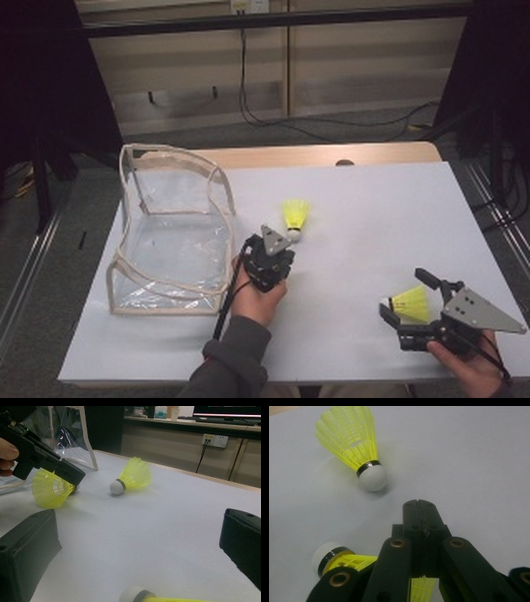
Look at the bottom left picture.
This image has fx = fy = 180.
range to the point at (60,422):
14 inches
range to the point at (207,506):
12 inches
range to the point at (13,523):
9 inches
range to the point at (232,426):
49 inches
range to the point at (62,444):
15 inches
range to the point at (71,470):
10 inches
